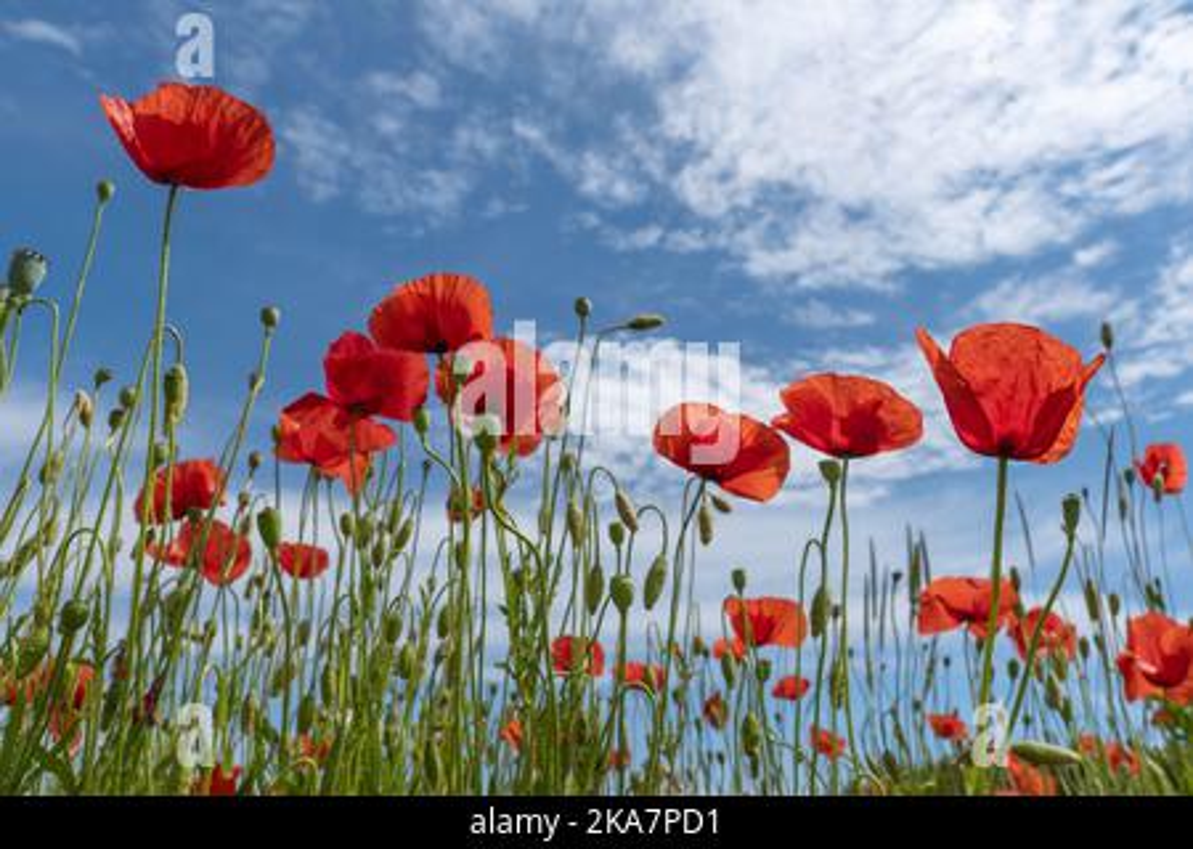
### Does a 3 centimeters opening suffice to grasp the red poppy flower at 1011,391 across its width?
no

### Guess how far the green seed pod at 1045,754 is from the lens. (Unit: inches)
I'd say 24.1 inches.

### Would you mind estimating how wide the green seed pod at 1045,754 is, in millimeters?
It's about 8 millimeters across.

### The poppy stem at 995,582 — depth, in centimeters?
61.8 centimeters or so.

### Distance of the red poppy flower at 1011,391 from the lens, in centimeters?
66.3 centimeters or so.

